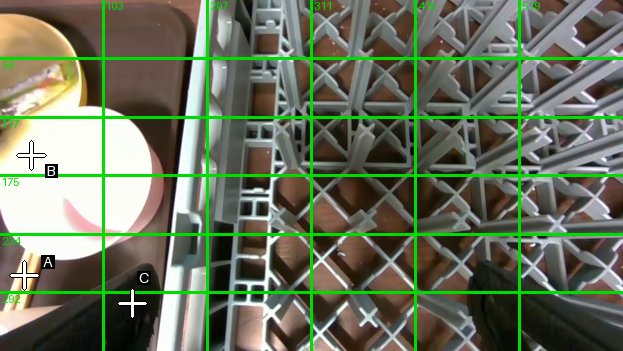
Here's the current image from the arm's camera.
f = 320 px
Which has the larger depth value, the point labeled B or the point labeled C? The point labeled B.
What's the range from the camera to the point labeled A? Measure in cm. 26.9cm.
